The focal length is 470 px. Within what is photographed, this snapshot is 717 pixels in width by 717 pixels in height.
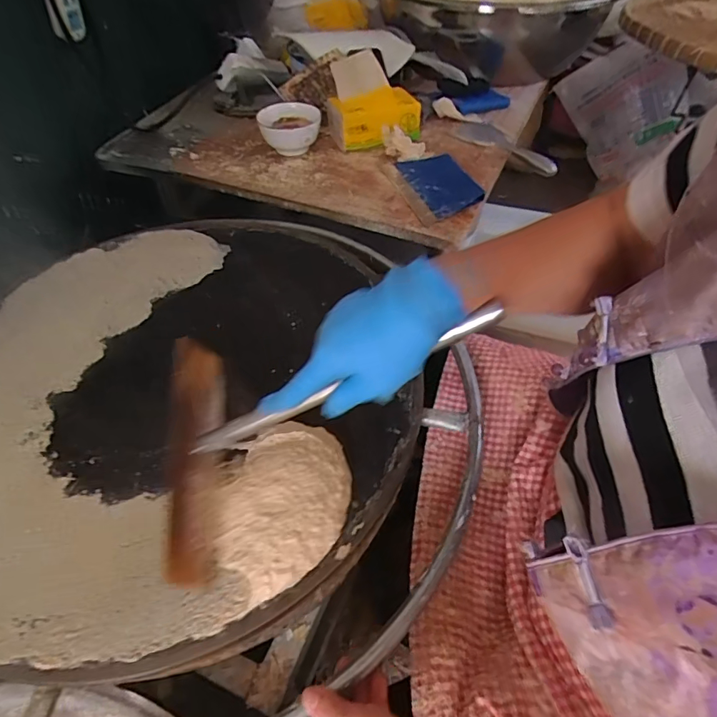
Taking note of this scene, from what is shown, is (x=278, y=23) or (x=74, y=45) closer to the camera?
(x=74, y=45)

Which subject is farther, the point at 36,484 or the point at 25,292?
the point at 25,292

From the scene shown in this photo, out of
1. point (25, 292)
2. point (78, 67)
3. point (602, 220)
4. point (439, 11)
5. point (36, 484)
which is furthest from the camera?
point (78, 67)

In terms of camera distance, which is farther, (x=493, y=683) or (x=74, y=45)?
(x=74, y=45)

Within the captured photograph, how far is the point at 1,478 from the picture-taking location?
465 mm

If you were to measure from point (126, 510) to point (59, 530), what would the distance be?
5.9cm

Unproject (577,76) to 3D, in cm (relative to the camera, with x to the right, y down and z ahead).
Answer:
(72.7, -93.6, 155.3)

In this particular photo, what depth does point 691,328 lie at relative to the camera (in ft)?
0.742

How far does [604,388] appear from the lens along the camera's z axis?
0.288 metres

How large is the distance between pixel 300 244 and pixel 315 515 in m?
0.418

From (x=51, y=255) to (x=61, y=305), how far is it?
587mm

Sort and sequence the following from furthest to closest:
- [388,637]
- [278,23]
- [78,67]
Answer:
[278,23], [78,67], [388,637]

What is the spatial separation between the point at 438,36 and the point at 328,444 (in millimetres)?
950

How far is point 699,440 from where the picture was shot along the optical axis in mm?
224

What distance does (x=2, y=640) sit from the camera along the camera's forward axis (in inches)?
14.62

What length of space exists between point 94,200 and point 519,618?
4.014ft

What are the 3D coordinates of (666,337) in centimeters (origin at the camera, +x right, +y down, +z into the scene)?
(15.7, -1.1, 23.8)

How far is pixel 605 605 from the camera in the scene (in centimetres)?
21.6

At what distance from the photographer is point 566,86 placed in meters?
1.598

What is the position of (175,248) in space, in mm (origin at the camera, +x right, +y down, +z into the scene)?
(-268, -161, 685)

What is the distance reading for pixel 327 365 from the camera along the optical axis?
34.7 cm

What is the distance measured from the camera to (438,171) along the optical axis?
2.702 ft

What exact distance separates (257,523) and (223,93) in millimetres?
1006
